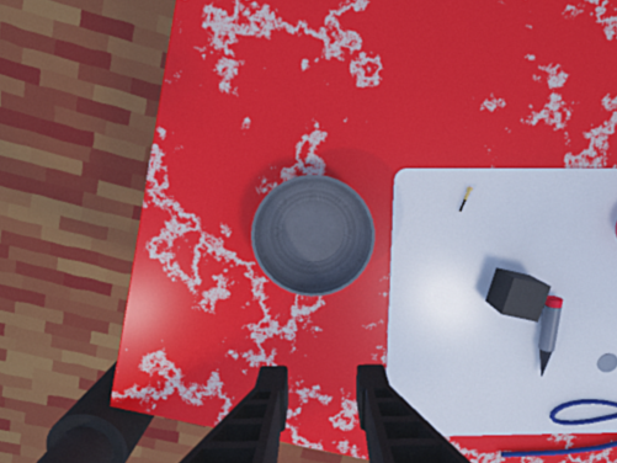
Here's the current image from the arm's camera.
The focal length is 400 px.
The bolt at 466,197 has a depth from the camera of 40.3 centimetres.
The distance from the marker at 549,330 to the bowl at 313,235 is 27.8 centimetres.
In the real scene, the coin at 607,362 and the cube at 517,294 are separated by 17.2 centimetres, point to point.
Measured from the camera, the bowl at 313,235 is 41.5 centimetres away.
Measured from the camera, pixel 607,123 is 39.6 centimetres away.
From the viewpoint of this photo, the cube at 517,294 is 38.4 centimetres away.
